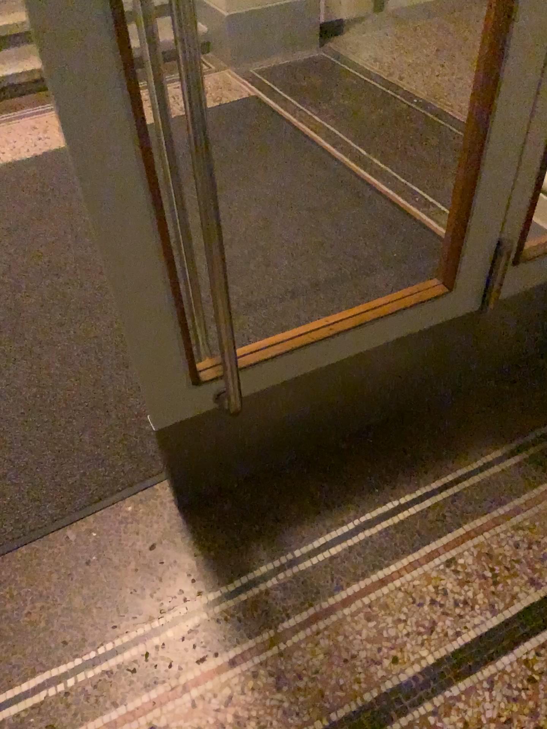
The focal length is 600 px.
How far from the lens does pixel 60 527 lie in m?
1.48

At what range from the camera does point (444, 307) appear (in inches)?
56.0

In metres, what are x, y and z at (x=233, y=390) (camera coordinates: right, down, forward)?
(-0.08, 0.07, 1.18)

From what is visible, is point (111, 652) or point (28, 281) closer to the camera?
point (111, 652)

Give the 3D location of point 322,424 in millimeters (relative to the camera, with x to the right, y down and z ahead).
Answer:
(127, 172, 1541)

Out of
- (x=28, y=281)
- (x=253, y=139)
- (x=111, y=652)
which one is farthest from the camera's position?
(x=253, y=139)

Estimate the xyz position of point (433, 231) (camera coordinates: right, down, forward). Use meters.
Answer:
(0.60, -0.47, 2.27)

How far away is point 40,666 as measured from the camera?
1.26 metres

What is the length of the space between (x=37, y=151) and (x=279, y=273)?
1539mm

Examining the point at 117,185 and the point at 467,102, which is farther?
the point at 467,102

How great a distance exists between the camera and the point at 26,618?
4.37 ft

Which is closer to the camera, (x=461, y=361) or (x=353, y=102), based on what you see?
(x=461, y=361)

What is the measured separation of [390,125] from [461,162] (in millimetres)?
1897

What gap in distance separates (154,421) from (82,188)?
540 millimetres

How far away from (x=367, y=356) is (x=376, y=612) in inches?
22.3

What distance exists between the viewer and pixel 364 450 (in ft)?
5.26

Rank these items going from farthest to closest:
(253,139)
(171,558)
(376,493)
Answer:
(253,139) > (376,493) > (171,558)

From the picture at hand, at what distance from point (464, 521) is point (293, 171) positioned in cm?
176

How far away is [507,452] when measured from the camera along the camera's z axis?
5.17ft

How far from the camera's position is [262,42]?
139 inches

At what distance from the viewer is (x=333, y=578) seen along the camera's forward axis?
1.37m

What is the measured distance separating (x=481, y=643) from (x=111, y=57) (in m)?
1.27

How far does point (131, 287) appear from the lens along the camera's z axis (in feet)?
3.31
